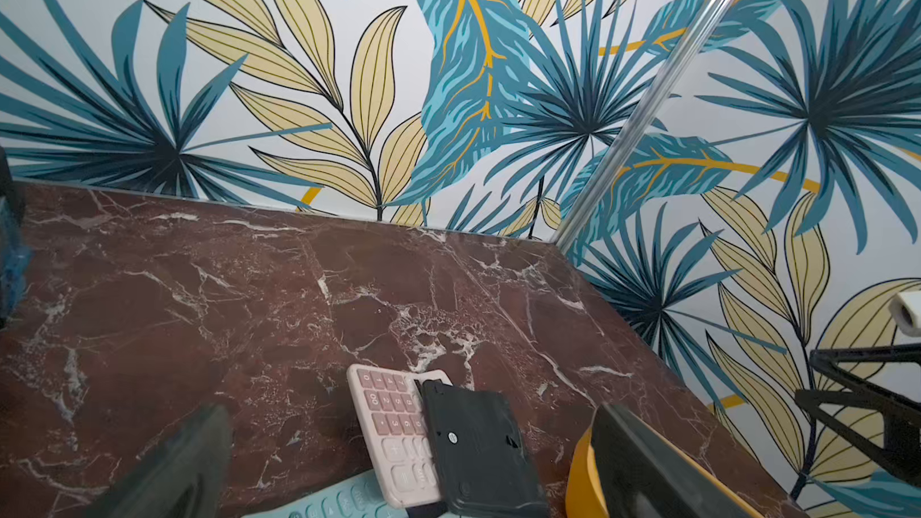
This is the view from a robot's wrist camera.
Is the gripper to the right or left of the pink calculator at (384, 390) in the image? right
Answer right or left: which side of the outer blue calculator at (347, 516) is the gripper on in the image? right
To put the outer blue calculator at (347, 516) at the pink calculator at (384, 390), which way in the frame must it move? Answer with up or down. up
